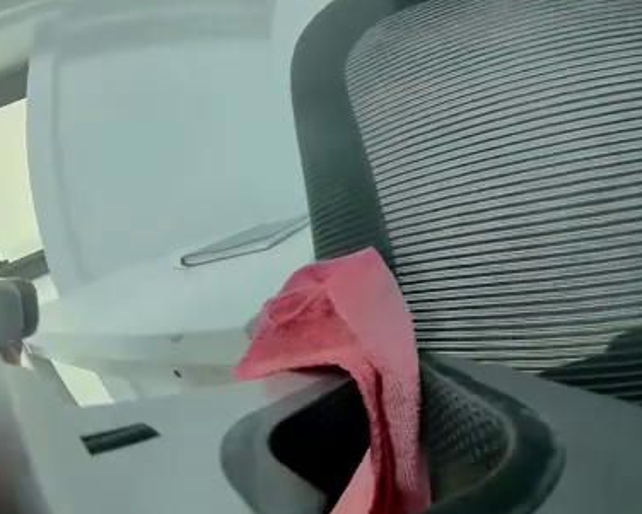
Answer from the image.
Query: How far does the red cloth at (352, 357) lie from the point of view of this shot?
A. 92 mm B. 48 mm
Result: A
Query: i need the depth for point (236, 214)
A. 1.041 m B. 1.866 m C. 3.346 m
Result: A
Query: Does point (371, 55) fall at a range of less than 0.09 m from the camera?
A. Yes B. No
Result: B
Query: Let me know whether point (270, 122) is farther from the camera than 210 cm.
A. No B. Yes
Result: A
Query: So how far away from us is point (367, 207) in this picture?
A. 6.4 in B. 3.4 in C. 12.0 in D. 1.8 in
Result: A
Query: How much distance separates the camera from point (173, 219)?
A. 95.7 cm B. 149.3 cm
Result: A
